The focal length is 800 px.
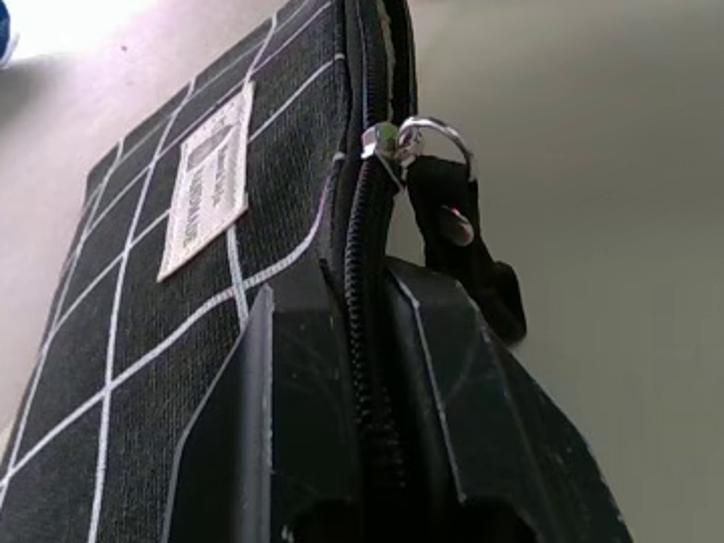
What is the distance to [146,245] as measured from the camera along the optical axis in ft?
0.556

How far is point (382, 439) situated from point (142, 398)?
0.072 metres

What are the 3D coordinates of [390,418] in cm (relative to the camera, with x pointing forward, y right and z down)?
(7.3, 0.2, 1.3)

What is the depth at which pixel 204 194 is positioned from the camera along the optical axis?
16.3 centimetres

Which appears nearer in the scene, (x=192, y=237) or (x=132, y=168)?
(x=192, y=237)

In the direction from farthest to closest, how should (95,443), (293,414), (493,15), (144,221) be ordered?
(493,15) → (144,221) → (95,443) → (293,414)

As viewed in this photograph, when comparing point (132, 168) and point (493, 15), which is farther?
point (493, 15)

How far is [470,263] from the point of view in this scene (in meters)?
0.129

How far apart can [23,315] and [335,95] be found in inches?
5.75

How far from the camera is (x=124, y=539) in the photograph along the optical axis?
11.4cm

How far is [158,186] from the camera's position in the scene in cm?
18.6

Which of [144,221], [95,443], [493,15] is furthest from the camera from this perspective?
[493,15]

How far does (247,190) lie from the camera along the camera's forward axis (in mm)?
148

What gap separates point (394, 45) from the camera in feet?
0.498

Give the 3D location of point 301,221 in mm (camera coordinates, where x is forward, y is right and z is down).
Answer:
(126, -10, -8)

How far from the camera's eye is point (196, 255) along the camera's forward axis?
0.148 meters

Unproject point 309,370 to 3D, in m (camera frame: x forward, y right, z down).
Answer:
(0.069, -0.005, 0.009)

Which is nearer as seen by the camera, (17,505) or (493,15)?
(17,505)

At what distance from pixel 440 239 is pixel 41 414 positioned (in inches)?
3.43

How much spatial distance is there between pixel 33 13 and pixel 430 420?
562mm

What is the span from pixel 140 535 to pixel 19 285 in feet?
0.542

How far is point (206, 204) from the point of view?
158 millimetres

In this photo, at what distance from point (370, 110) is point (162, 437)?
0.202 feet
